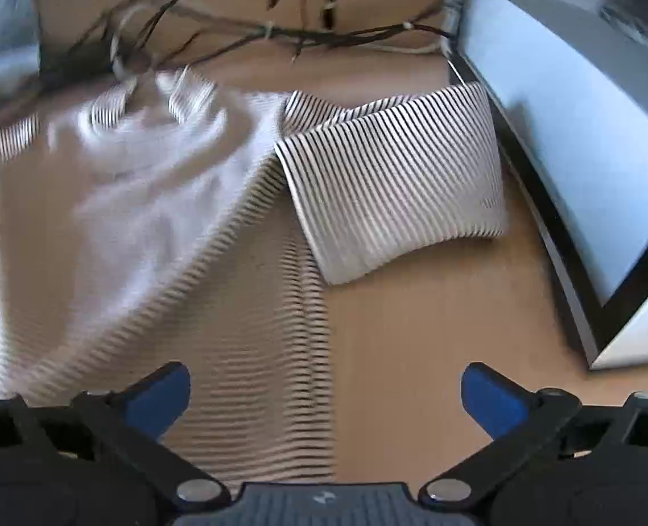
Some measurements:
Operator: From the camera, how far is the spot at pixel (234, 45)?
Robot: Somewhere near 17.2 in.
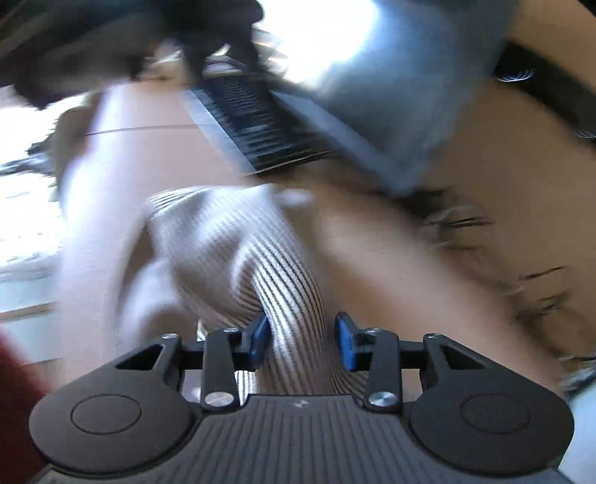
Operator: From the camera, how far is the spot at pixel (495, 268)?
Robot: Somewhere near 14.3 in.
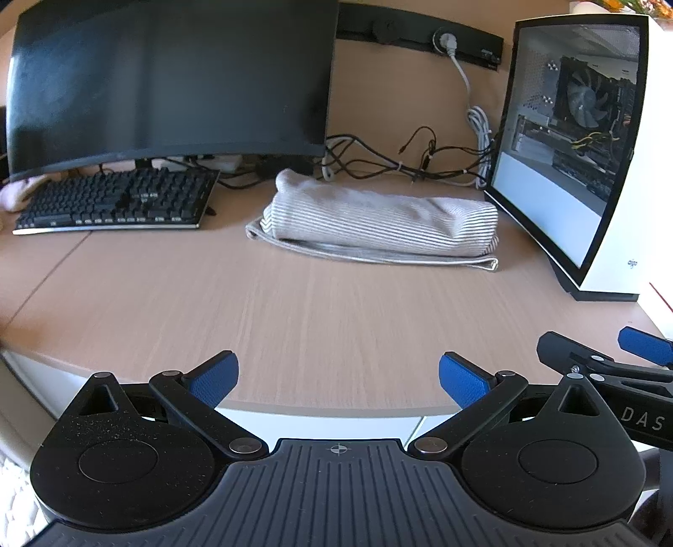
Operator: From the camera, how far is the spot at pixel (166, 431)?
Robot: Somewhere near 2.4 in.
